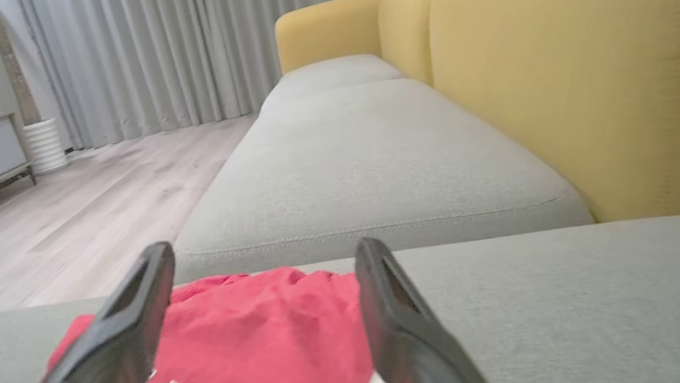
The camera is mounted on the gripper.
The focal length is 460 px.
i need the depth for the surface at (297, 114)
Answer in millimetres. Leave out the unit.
1175
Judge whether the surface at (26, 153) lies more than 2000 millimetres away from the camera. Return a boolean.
True
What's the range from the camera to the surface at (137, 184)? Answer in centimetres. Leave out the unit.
225.6
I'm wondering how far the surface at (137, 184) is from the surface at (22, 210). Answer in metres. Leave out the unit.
0.644
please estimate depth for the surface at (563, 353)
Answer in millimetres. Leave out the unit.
280
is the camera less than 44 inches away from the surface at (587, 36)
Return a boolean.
True
